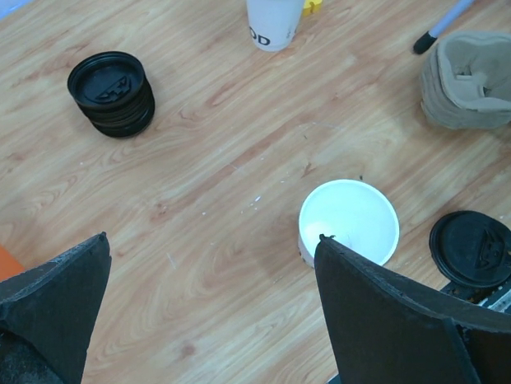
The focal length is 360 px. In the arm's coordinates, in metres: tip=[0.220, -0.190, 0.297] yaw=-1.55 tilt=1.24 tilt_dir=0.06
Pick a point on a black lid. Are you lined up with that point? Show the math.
Black lid: pixel (474, 246)
Spot straight below the gripper: (236, 297)
Error right in the image: about 0.270 m
Error up in the image: about 0.054 m
Image right, in the arm's axes = (cos(yaw), sin(yaw)) = (cos(-1.55), sin(-1.55)) = (0.021, -1.000)
Image up, in the arm's axes = (-sin(yaw), cos(yaw)) = (1.000, 0.021)
Move = error right * image right + error up * image up = 0.270 * (0.021, -1.000) + 0.054 * (1.000, 0.021) = (0.060, -0.269) m
Goal = tip + move = (0.220, -0.190) + (0.060, -0.269) = (0.280, -0.459) m
Length of the move = sqrt(0.060^2 + (-0.269)^2) = 0.276 m
Lined up (within 0.02 m)? 0.276 >= 0.02, so no
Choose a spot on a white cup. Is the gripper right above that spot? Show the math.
White cup: pixel (280, 32)
Spot straight below the gripper: (236, 297)
Error right in the image: about 0.063 m
Error up in the image: about 0.336 m
Image right, in the arm's axes = (cos(yaw), sin(yaw)) = (cos(-1.55), sin(-1.55)) = (0.021, -1.000)
Image up, in the arm's axes = (-sin(yaw), cos(yaw)) = (1.000, 0.021)
Move = error right * image right + error up * image up = 0.063 * (0.021, -1.000) + 0.336 * (1.000, 0.021) = (0.337, -0.056) m
Goal = tip + move = (0.220, -0.190) + (0.337, -0.056) = (0.557, -0.246) m
Length of the move = sqrt(0.337^2 + (-0.056)^2) = 0.342 m
Lined up (within 0.02 m)? 0.342 >= 0.02, so no
